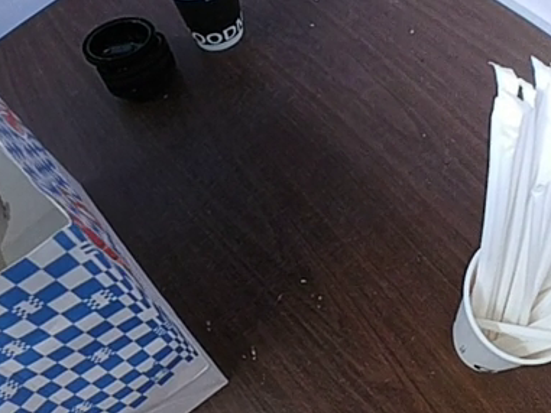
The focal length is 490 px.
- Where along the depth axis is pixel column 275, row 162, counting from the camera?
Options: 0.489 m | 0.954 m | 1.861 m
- 0.489 m
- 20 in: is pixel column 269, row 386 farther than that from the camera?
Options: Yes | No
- No
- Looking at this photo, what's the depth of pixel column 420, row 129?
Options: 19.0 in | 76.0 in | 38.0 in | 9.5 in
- 19.0 in
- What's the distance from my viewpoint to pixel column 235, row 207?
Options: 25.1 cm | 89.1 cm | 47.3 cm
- 47.3 cm
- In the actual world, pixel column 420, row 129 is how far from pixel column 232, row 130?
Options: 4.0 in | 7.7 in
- 7.7 in
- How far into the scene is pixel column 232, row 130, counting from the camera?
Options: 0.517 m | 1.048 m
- 0.517 m
